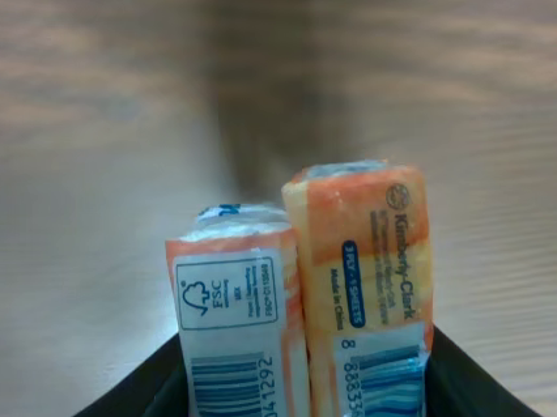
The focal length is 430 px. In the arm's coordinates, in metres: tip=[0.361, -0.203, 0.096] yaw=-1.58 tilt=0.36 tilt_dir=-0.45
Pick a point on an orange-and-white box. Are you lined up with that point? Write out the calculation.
Orange-and-white box: pixel (233, 273)
Going straight down, the gripper lands at: (300, 338)
Error right in the image ≈ -0.015 m
Error up in the image ≈ 0.023 m
Image right, in the arm's axes = (cos(yaw), sin(yaw)) = (cos(-1.58), sin(-1.58)) = (-0.009, -1.000)
Image up, in the arm's axes = (-sin(yaw), cos(yaw)) = (1.000, -0.009)
Move = error right × image right + error up × image up = -0.015 × (-0.009, -1.000) + 0.023 × (1.000, -0.009) = (0.023, 0.015) m
Target = tip + move = (0.361, -0.203) + (0.023, 0.015) = (0.384, -0.188) m
Length of the move = √(0.023² + 0.015²) = 0.027 m
Lined up (within 0.02 m)? 0.027 ≥ 0.02, so no
